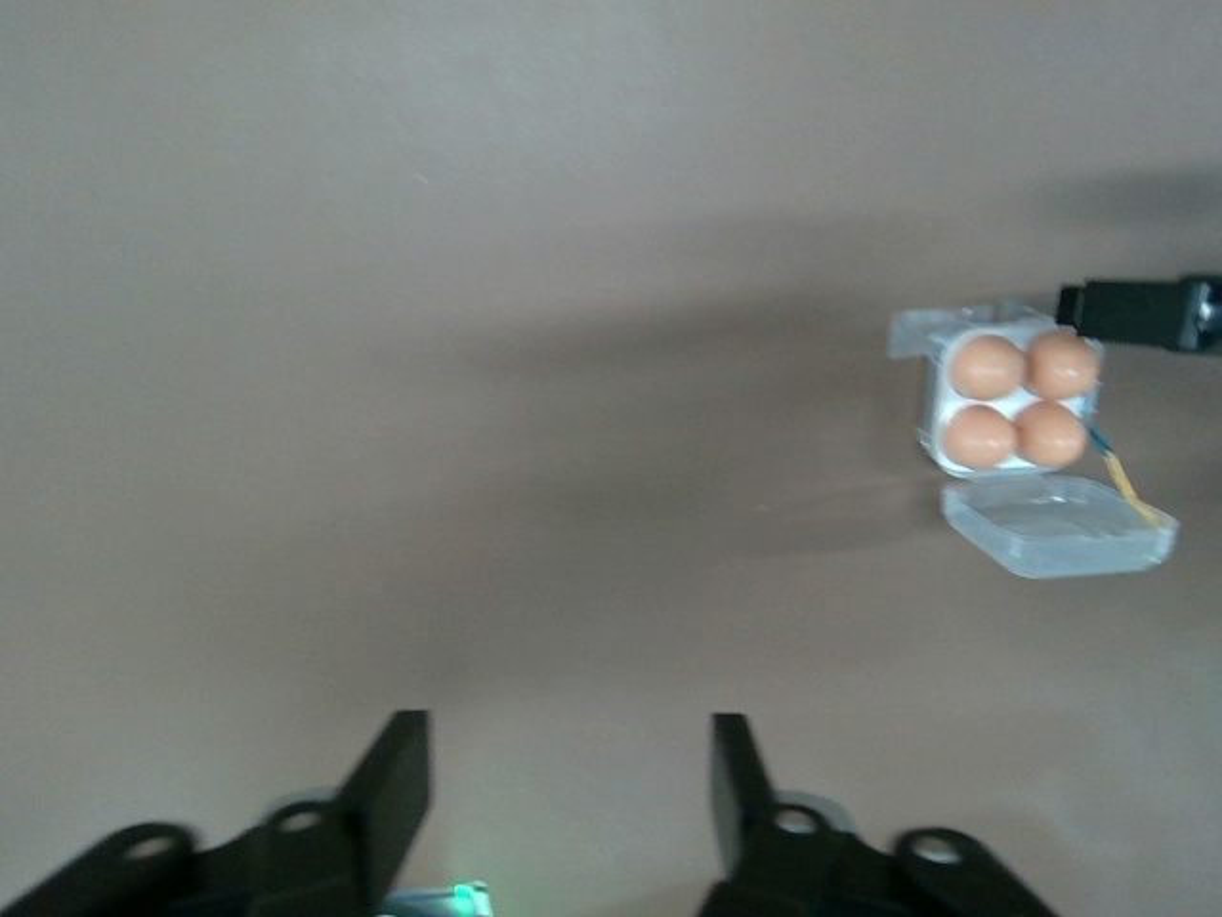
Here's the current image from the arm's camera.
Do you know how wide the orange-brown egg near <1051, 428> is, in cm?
Around 4.0 centimetres
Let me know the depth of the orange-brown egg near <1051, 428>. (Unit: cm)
Around 46.7 centimetres
